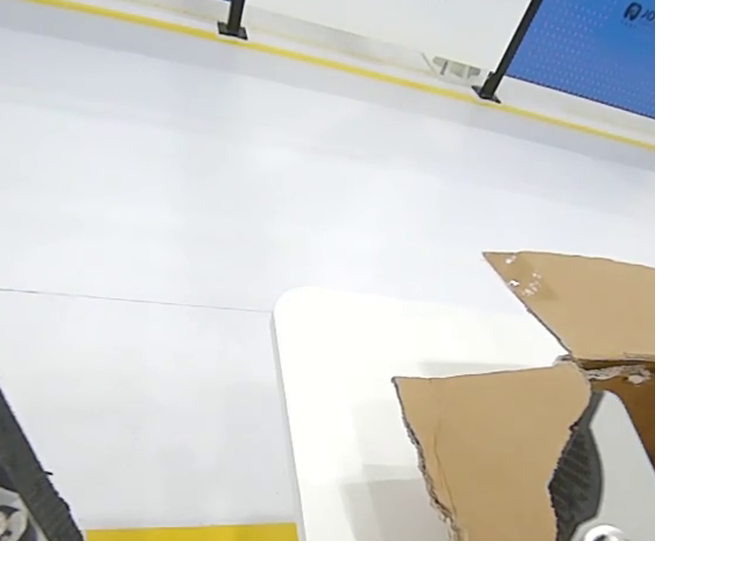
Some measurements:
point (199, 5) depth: 9.3 feet.
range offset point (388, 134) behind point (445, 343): 6.5 feet.
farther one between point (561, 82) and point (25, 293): Point (561, 82).
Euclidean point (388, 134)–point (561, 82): 4.1 feet.
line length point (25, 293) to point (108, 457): 1.6 feet.
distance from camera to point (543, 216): 8.0 feet.
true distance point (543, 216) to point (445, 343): 6.7 feet.
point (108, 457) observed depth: 3.5 feet.
